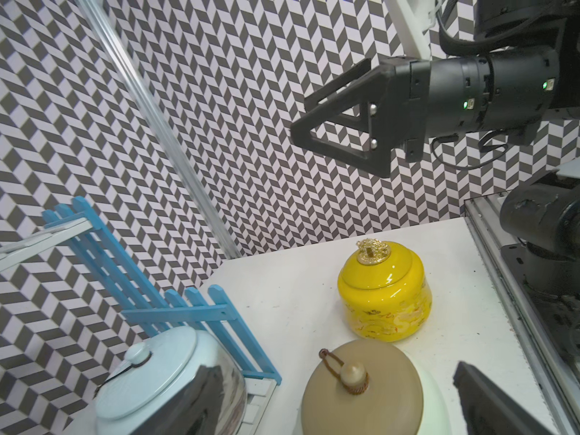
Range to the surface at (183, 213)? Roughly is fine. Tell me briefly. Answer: Looks like 29 in.
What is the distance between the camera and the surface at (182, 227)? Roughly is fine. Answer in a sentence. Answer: The depth is 29 in.
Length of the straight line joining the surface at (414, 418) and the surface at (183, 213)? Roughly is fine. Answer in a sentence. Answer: It's about 28 in.
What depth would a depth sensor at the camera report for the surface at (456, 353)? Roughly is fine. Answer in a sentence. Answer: I'd estimate 10 in.
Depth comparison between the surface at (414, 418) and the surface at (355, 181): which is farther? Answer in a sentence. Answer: That's the surface at (355, 181).
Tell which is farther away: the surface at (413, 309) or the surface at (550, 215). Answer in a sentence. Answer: I'd go with the surface at (413, 309).
